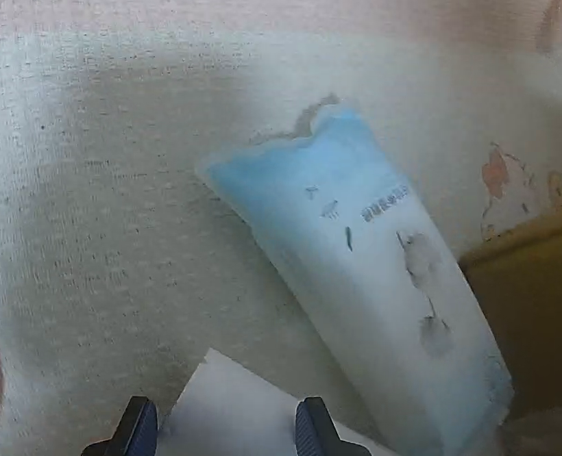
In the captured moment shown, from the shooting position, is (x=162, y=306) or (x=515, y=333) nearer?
(x=162, y=306)

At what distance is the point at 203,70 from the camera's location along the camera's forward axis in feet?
0.644

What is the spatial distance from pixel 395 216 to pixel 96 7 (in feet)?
0.558

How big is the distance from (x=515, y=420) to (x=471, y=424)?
0.297ft

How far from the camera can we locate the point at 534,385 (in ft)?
0.705

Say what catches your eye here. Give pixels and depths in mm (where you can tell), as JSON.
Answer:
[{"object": "peach-print mat", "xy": [38, 153], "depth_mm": 152}, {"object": "pale blue wipes pack", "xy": [366, 284], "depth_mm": 162}, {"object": "white cardboard tube", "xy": [235, 426]}]

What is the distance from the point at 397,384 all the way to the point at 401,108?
0.554 feet

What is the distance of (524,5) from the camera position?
348 millimetres

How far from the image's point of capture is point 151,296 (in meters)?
0.159

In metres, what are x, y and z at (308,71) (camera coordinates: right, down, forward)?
(0.016, -0.088, 0.226)

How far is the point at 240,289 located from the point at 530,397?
0.645ft

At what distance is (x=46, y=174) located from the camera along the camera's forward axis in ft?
0.499

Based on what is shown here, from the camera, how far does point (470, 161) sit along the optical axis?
27.6 cm

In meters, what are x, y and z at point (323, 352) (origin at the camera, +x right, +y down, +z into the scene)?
(0.020, 0.057, 0.188)

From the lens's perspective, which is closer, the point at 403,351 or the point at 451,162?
the point at 403,351

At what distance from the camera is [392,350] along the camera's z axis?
0.161m

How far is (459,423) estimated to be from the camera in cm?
16.7
